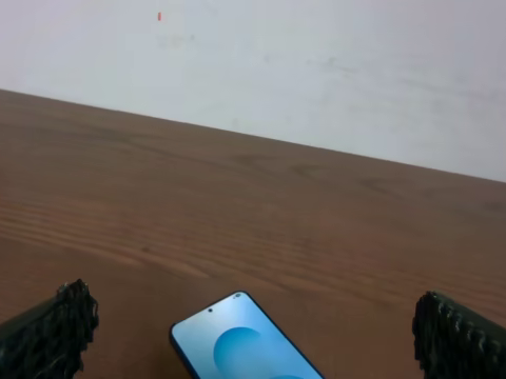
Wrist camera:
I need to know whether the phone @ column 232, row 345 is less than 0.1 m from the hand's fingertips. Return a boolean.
False

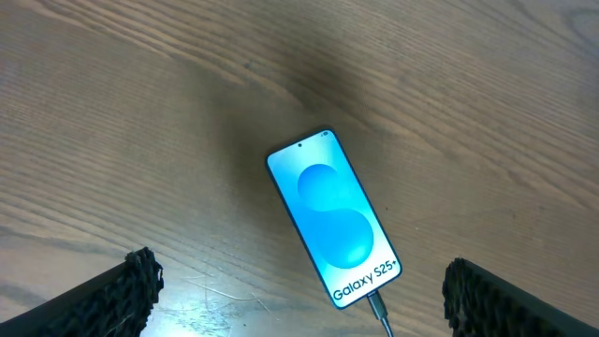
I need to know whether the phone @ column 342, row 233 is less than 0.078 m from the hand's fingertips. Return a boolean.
False

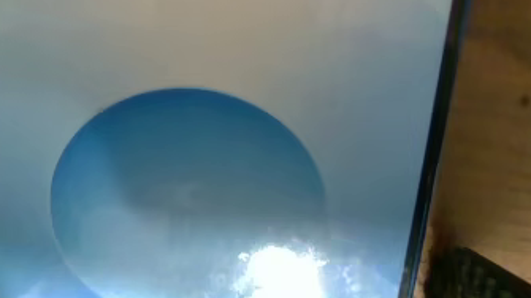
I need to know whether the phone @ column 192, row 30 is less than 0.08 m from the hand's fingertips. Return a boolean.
True

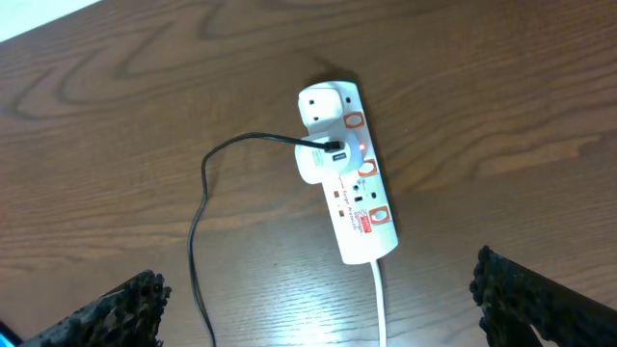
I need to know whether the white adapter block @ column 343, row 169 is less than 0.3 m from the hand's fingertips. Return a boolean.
True

